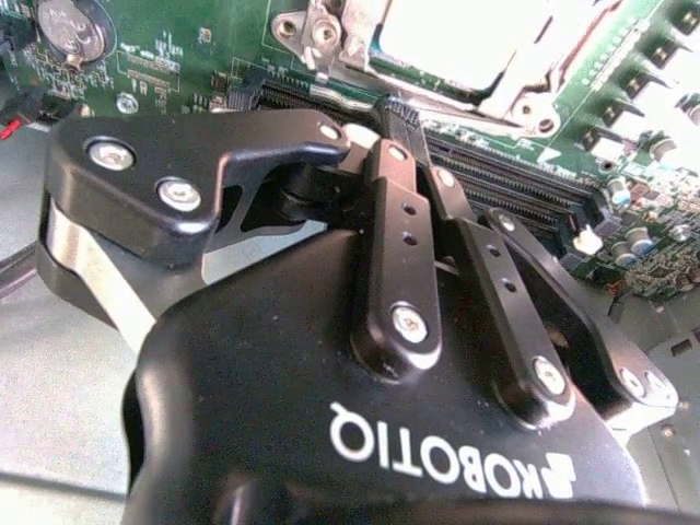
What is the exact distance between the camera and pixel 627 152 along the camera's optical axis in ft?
0.52

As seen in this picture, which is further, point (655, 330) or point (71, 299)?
point (655, 330)

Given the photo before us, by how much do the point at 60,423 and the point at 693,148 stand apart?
0.22 m

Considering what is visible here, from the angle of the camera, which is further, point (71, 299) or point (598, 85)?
point (598, 85)

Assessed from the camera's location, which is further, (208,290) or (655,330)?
(655,330)

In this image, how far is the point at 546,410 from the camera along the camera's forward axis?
64 millimetres

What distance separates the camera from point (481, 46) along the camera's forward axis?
0.418 feet

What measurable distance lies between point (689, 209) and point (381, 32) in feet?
0.47

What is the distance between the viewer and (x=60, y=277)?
0.257 feet

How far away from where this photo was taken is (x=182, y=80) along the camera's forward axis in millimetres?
153

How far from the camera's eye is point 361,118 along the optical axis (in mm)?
152

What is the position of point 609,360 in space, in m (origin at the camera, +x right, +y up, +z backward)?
(0.050, -0.019, -0.083)

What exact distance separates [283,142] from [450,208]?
0.136 ft

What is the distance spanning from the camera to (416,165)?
0.382 feet

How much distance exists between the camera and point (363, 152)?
0.11 meters

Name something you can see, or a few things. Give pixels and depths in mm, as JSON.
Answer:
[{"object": "cover", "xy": [356, 33], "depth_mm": 129}, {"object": "cpu", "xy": [444, 33], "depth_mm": 126}, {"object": "board", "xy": [164, 55], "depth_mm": 147}]

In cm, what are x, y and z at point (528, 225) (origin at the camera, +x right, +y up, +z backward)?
(7.6, 1.5, -18.3)

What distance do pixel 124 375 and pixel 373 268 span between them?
0.288ft
